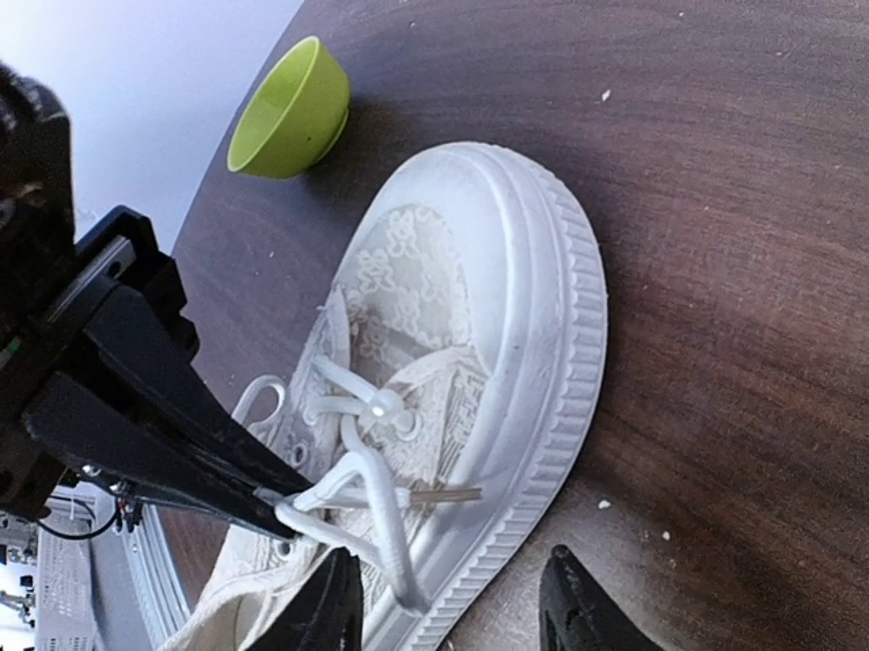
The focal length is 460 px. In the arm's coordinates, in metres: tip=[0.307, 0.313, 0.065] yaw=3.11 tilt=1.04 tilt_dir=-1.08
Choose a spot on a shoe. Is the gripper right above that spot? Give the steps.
Shoe: at (432, 414)
Spot straight below the gripper: (558, 550)
Error right in the picture ≈ -0.008 m
Error up in the picture ≈ 0.039 m
Picture right, in the arm's axes = (cos(yaw), sin(yaw)) = (cos(3.11), sin(3.11)) = (-1.000, 0.032)
Picture up, in the arm's axes = (-sin(yaw), cos(yaw)) = (-0.032, -1.000)
Move = error right × picture right + error up × picture up = -0.008 × (-1.000, 0.032) + 0.039 × (-0.032, -1.000) = (0.007, -0.039) m
Target = tip + move = (0.307, 0.313) + (0.007, -0.039) = (0.314, 0.274) m
Distance to move = √(0.007² + (-0.039)²) = 0.040 m
Lined up (within 0.02 m)? 0.040 ≥ 0.02, so no
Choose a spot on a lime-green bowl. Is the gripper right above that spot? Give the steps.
Lime-green bowl: at (293, 118)
Spot straight below the gripper: (558, 550)
Error right in the picture ≈ -0.114 m
Error up in the picture ≈ 0.235 m
Picture right, in the arm's axes = (cos(yaw), sin(yaw)) = (cos(3.11), sin(3.11)) = (-1.000, 0.032)
Picture up, in the arm's axes = (-sin(yaw), cos(yaw)) = (-0.032, -1.000)
Move = error right × picture right + error up × picture up = -0.114 × (-1.000, 0.032) + 0.235 × (-0.032, -1.000) = (0.106, -0.239) m
Target = tip + move = (0.307, 0.313) + (0.106, -0.239) = (0.413, 0.074) m
Distance to move = √(0.106² + (-0.239)²) = 0.261 m
Lined up (within 0.02 m)? 0.261 ≥ 0.02, so no
